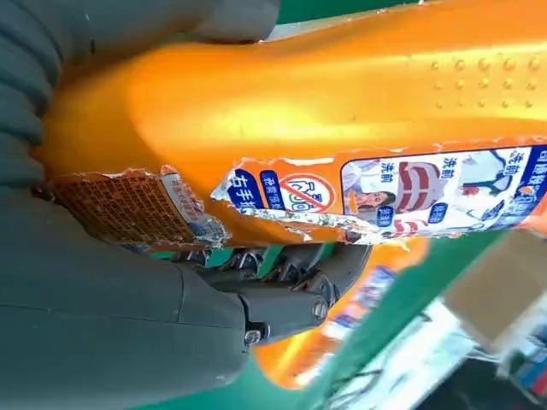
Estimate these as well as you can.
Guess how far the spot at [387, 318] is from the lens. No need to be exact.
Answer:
Approximately 62 cm
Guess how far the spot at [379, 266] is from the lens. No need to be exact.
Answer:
Approximately 38 cm
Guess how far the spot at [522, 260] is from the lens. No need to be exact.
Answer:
Approximately 64 cm
